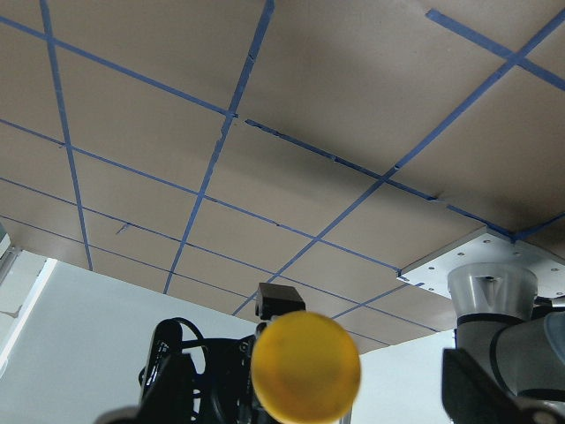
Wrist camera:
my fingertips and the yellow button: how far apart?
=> 0.8 in
